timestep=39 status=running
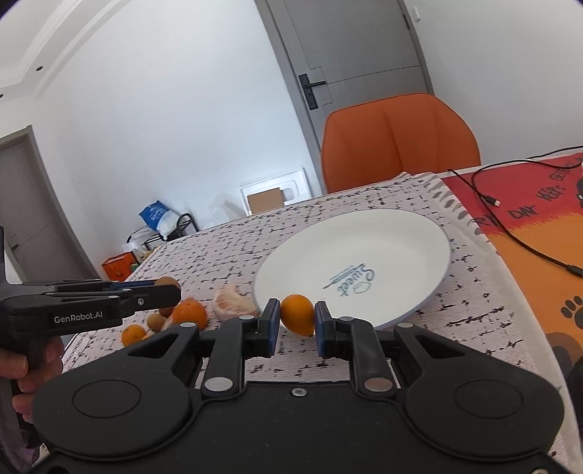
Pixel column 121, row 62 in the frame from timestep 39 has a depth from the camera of one hundred forty-three centimetres.
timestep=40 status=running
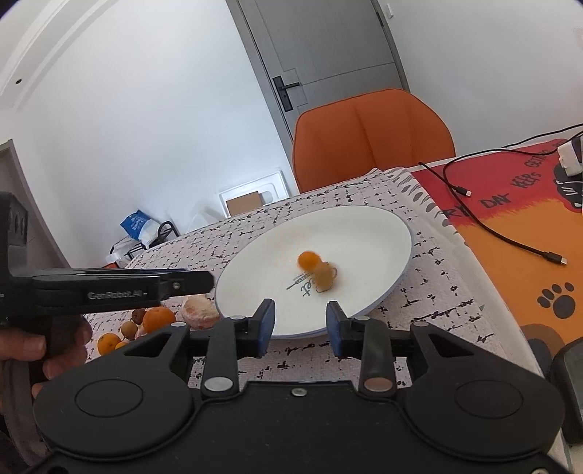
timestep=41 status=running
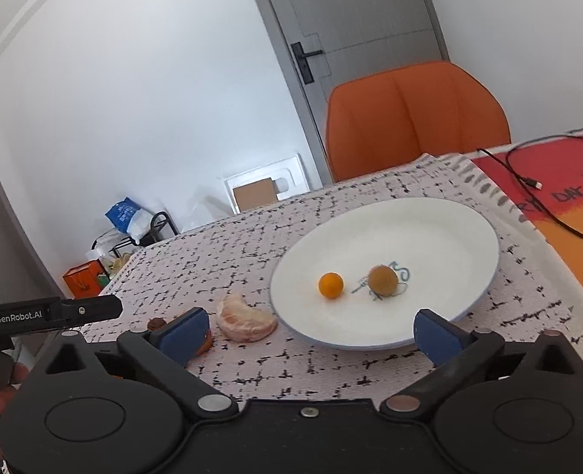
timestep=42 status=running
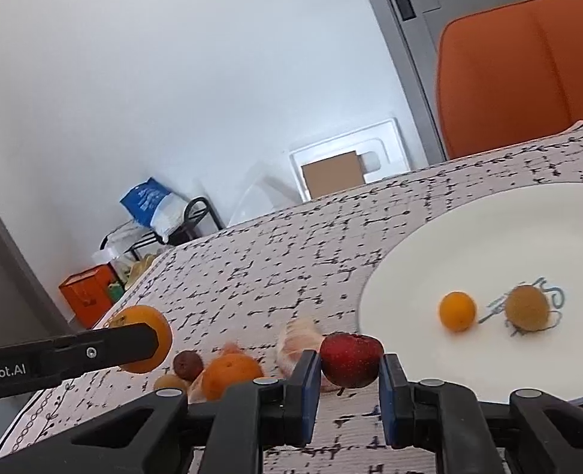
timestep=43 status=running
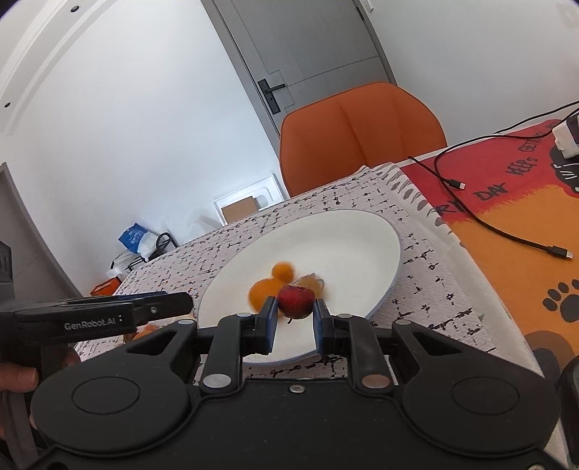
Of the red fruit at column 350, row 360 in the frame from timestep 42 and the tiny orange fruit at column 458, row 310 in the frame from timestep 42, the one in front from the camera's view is the red fruit.
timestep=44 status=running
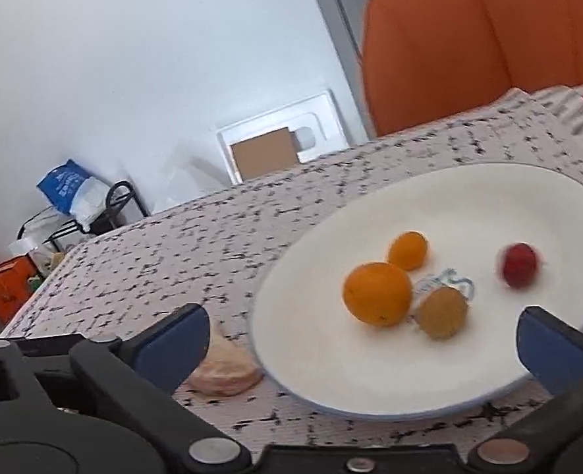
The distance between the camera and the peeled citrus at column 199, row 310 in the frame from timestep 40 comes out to twenty-nine centimetres.
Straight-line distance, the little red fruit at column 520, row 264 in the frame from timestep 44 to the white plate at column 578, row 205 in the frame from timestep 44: five centimetres.
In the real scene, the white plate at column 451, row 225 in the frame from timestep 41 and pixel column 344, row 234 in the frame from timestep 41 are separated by twelve centimetres, point to point.
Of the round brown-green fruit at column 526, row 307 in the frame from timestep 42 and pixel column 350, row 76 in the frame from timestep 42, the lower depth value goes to the round brown-green fruit at column 526, row 307 in the frame from timestep 42.
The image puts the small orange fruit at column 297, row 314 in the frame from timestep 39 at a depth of thirteen centimetres.
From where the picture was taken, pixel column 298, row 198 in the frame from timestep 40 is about fifty-four centimetres away.
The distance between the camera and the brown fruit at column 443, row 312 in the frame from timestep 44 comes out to twenty-four centimetres.
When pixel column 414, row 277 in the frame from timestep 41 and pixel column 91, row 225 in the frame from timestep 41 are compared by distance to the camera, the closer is pixel column 414, row 277 in the frame from timestep 41.
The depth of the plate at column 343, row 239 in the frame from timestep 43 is twenty-nine centimetres.
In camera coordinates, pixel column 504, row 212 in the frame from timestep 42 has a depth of thirty centimetres.
